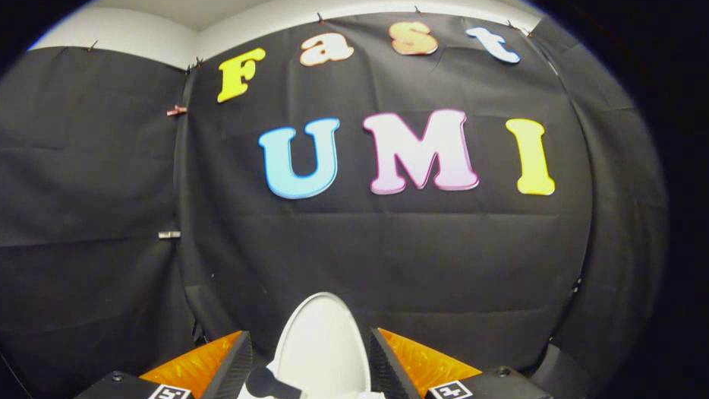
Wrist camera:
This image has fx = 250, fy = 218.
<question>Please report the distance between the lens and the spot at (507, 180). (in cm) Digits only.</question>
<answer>72.7</answer>
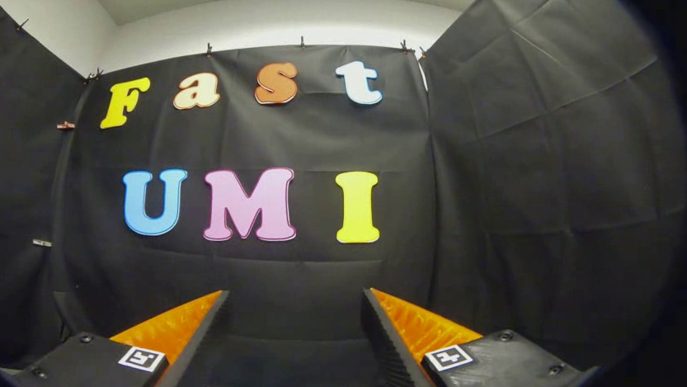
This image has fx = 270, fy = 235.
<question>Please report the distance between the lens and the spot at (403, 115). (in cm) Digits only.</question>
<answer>109.0</answer>
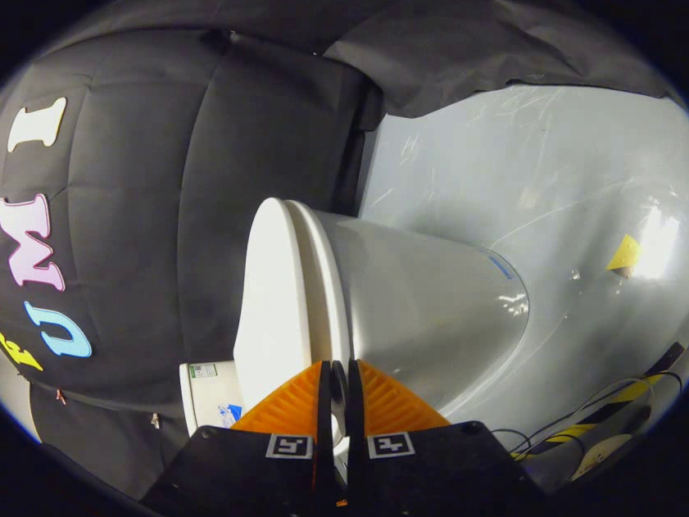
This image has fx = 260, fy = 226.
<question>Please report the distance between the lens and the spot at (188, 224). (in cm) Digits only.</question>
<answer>70.3</answer>
